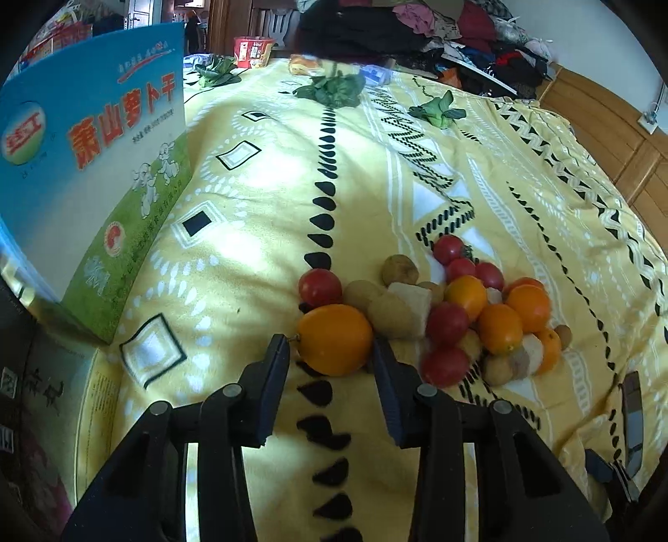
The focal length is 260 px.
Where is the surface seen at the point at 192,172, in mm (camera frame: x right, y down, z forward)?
(-133, -100, 202)

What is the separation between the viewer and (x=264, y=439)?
63mm

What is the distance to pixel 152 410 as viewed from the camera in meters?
0.06

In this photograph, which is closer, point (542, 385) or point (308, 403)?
point (308, 403)

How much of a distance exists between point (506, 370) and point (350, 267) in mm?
130

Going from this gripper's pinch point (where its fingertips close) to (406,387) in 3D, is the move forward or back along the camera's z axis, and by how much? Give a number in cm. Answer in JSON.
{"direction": "back", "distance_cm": 5.2}

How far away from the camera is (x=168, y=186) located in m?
0.16

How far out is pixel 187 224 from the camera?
0.516 ft

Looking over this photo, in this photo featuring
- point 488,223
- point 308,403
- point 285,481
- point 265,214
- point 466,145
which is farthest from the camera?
point 466,145

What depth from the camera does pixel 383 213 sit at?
21.6 centimetres

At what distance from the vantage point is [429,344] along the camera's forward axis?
0.15 m

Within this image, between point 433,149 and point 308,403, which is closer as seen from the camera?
point 308,403

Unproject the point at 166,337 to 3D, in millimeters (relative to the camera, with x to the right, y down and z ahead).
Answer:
(-85, 30, 108)

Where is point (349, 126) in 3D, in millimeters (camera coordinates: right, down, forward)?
(20, -194, 290)

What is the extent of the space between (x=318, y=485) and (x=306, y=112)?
1.298 ft

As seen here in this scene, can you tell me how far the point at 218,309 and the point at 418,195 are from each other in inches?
7.74

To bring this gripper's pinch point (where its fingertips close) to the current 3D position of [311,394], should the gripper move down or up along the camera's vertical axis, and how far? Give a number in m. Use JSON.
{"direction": "down", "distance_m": 0.020}

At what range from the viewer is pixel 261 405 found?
69mm

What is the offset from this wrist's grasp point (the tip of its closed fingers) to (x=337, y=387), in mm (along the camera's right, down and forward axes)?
(2, 19, -11)

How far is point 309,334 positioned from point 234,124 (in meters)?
0.27

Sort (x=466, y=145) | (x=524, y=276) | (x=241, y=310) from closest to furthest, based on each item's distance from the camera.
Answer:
1. (x=241, y=310)
2. (x=524, y=276)
3. (x=466, y=145)

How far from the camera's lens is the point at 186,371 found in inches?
3.90

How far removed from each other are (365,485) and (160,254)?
0.17m

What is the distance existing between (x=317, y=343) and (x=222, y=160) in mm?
199

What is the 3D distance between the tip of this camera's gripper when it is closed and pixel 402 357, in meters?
0.04

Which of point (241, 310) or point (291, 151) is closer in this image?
point (241, 310)

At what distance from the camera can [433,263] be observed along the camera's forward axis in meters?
0.20
